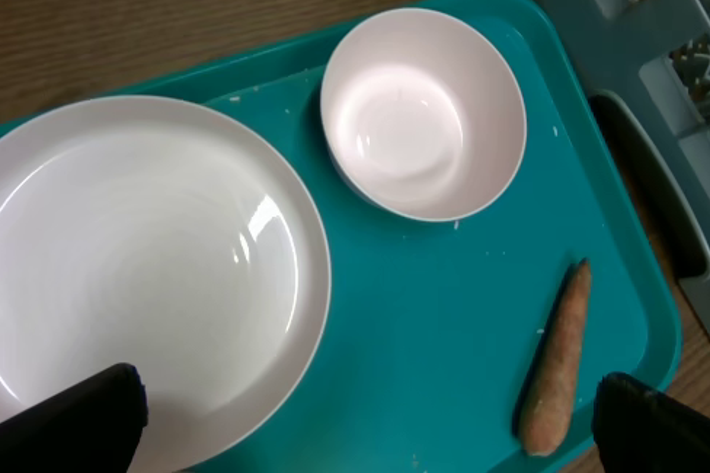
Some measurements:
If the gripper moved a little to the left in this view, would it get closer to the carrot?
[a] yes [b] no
b
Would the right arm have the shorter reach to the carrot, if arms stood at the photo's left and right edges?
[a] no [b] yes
b
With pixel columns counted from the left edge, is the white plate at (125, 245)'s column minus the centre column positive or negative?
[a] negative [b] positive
a
